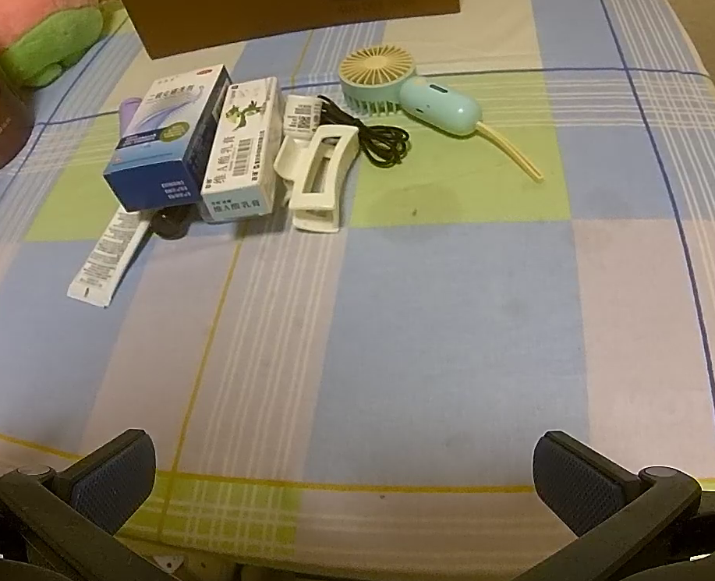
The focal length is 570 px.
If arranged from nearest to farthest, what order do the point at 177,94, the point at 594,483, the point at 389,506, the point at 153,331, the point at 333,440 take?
the point at 594,483 < the point at 389,506 < the point at 333,440 < the point at 153,331 < the point at 177,94

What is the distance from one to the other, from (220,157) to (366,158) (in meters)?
0.116

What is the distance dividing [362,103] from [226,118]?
116 mm

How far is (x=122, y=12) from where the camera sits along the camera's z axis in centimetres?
69.9

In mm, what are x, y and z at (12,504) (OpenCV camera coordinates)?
(-52, 32, 73)

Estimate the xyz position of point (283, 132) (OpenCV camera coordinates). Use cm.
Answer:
(-5.5, -11.7, 42.1)

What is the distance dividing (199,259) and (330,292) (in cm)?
10.5

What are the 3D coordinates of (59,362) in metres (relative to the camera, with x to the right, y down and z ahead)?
(-0.210, 0.051, 0.372)

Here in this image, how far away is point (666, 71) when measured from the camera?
0.440 meters

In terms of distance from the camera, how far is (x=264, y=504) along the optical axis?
0.293m

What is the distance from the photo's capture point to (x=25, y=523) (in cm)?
7.0

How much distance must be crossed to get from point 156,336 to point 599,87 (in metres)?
0.399

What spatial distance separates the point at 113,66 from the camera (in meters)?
0.610

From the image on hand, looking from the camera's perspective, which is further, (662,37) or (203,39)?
(203,39)

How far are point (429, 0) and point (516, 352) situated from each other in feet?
1.257

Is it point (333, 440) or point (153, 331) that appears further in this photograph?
point (153, 331)

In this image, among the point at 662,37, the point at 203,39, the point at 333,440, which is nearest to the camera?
the point at 333,440

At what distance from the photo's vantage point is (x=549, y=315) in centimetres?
33.0

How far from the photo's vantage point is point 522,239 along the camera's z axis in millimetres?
365

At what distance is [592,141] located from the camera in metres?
0.406

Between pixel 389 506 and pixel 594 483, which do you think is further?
pixel 389 506

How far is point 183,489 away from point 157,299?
143 millimetres

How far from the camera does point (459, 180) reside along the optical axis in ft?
1.328
